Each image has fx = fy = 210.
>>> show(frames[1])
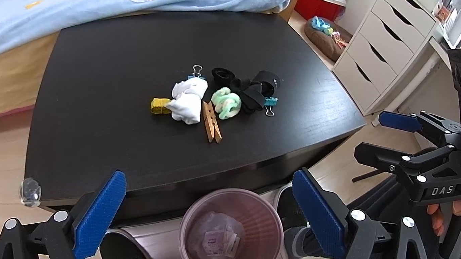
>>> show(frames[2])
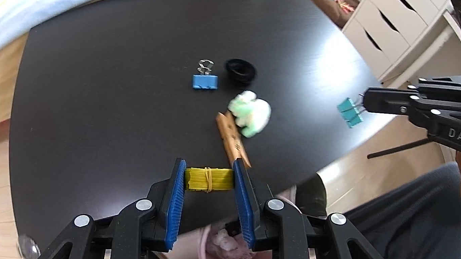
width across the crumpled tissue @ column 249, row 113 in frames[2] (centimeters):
4
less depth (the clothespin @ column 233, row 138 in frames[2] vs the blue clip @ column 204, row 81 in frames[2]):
clothespin
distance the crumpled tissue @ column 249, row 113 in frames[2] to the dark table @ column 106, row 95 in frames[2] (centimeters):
16
